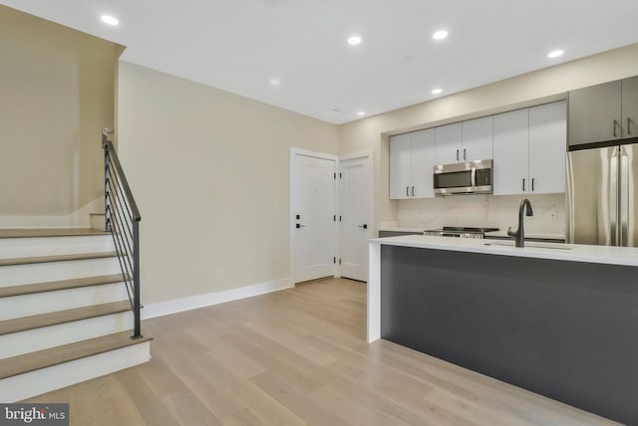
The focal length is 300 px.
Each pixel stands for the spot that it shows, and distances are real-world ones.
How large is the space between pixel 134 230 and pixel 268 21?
2.02m

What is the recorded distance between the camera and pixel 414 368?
2.30 m

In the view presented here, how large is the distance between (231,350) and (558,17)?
388 centimetres

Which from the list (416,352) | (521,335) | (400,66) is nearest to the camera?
(521,335)

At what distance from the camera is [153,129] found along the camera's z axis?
134 inches

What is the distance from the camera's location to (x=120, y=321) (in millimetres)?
2508

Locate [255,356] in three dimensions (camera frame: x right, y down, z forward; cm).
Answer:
(-52, 119, 250)

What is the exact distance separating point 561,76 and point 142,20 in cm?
417

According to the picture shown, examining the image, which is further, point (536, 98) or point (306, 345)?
point (536, 98)

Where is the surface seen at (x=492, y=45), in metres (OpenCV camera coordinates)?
(1.65, -1.59, 2.87)

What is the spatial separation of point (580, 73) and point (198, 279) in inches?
191

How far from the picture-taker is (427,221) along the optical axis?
4.93 m

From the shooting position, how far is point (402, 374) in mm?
2217

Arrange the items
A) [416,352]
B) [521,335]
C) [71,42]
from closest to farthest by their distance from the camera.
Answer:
[521,335]
[416,352]
[71,42]

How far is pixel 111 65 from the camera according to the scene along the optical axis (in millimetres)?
4227

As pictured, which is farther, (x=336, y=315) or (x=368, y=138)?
(x=368, y=138)

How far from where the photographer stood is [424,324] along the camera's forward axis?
256cm

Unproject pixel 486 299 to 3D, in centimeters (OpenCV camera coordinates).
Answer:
(123, 63, 221)

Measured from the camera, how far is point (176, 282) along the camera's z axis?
360 cm

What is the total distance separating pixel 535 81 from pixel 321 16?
261 centimetres

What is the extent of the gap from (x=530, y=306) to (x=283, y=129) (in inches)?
152

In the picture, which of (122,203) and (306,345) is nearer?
(306,345)

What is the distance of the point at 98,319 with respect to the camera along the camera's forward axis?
2398 millimetres
